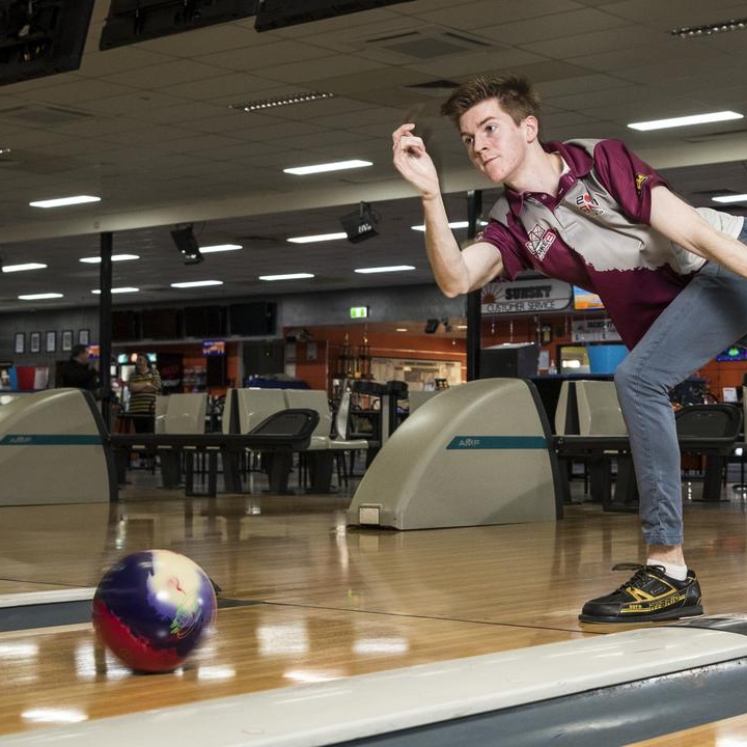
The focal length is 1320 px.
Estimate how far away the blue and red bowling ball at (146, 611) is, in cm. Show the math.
Edge pixels: (154, 548), (154, 673)
True size ≈ 21.2 cm
Size in the image = 673 − 548 = 125 px
Distance = focal length × true size ÷ size in the image = 1320 × 21.2 ÷ 125 = 223.9 cm
